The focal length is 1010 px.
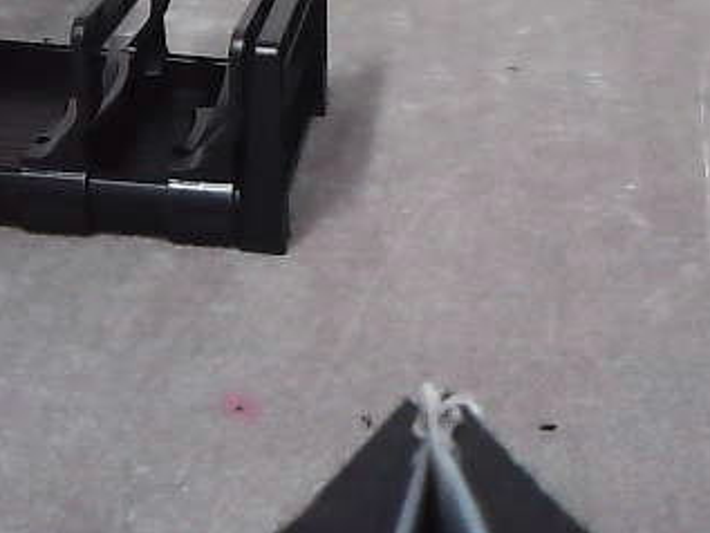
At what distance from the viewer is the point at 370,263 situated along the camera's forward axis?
35.6cm

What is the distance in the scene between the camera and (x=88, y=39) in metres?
0.355

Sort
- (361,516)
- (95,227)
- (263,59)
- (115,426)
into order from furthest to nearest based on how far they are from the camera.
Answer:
1. (95,227)
2. (263,59)
3. (115,426)
4. (361,516)

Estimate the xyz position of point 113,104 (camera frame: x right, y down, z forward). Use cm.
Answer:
(-9.0, -6.1, 38.7)

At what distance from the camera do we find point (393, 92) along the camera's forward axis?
46.3 cm

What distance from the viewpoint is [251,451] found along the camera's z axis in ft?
0.933

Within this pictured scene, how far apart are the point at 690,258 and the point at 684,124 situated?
0.348 feet

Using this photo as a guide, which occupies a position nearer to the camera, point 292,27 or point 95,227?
point 292,27

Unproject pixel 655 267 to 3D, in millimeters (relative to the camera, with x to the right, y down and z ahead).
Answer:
(108, 1, 355)

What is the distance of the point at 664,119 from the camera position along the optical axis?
1.467 feet

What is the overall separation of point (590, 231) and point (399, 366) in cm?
10.6

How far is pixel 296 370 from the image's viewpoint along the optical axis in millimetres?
311

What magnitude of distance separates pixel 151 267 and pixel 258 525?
11.8 centimetres

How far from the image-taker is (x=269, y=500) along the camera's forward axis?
0.270 m

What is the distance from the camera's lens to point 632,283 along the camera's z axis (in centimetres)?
34.8

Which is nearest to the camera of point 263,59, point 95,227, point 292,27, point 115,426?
point 115,426

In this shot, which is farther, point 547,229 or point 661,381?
point 547,229

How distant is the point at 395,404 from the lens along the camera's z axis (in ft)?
0.984

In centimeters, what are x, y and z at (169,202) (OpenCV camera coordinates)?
(-6.4, -2.2, 35.7)

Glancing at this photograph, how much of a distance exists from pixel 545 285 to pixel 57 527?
173mm

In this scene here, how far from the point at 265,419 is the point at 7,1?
0.337 metres

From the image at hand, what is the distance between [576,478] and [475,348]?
0.059 meters
